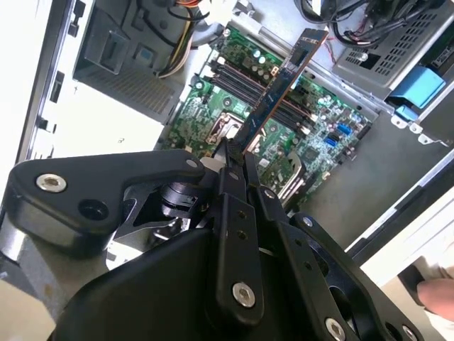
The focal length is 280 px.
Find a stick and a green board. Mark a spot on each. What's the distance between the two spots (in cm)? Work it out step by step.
Stick: pixel (284, 86), depth: about 15.4 cm
Green board: pixel (334, 136), depth: about 39.5 cm
Difference across the image: about 12.1 cm
Depth difference = 39.5 - 15.4 = 24.1 cm
Straight-line distance = sqrt(difference across the image^2 + depth difference^2) = sqrt(12.1^2 + 24.1^2) = 27.0 cm
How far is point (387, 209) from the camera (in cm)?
31.1
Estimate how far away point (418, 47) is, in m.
0.233
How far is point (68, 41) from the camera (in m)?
0.204
